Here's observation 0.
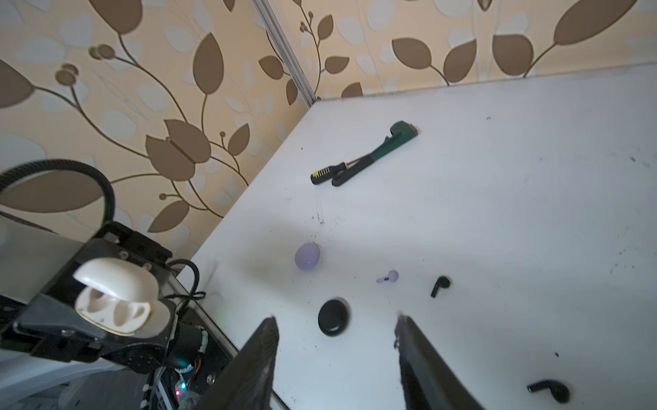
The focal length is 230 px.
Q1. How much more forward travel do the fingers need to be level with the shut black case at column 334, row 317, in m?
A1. 0.17 m.

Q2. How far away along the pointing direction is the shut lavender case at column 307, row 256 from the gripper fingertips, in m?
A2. 0.28 m.

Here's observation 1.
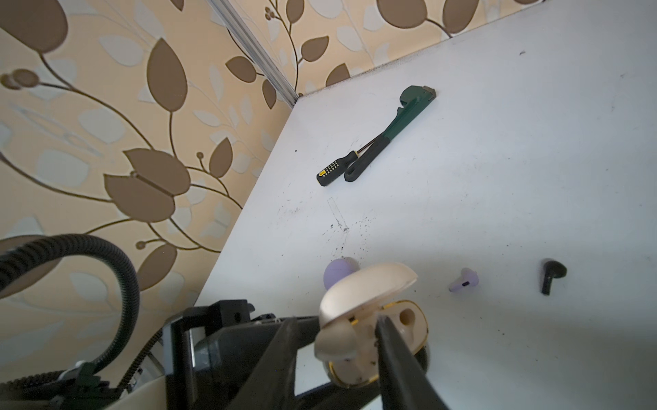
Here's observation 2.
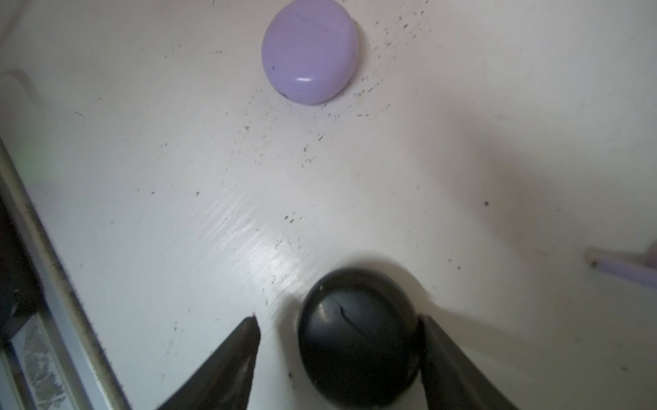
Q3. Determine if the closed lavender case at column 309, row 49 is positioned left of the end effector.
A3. Yes.

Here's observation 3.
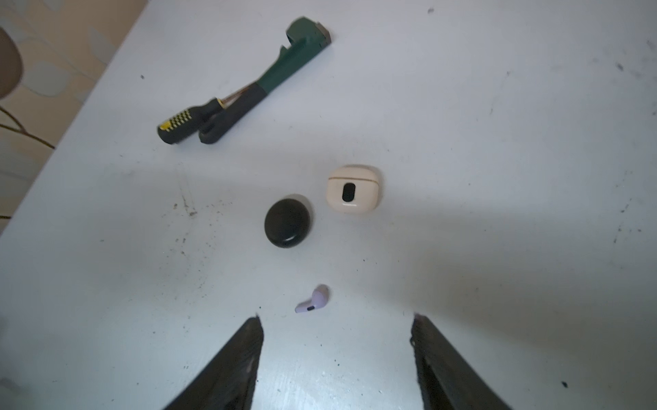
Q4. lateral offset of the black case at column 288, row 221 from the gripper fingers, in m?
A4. 0.05 m left.

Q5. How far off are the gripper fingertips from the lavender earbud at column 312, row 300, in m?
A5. 0.13 m.

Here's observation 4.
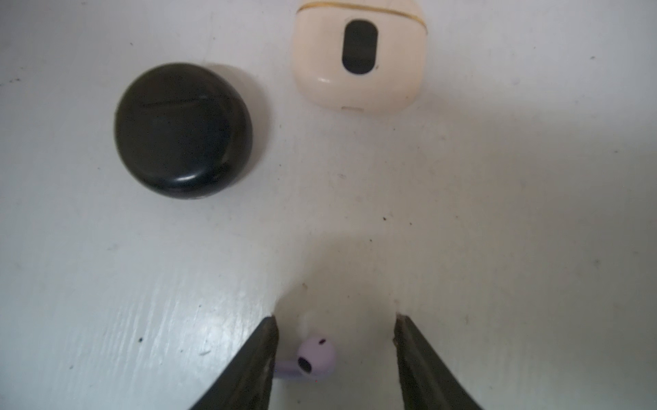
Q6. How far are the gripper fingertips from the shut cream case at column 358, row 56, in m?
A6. 0.10 m.

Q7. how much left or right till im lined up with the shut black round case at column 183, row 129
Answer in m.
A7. 0.06 m left.

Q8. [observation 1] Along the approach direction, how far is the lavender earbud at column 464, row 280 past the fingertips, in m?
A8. 0.13 m.

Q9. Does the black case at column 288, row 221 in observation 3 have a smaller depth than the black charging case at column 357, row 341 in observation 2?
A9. No.

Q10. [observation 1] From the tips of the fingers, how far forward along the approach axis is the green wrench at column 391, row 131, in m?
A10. 0.38 m.

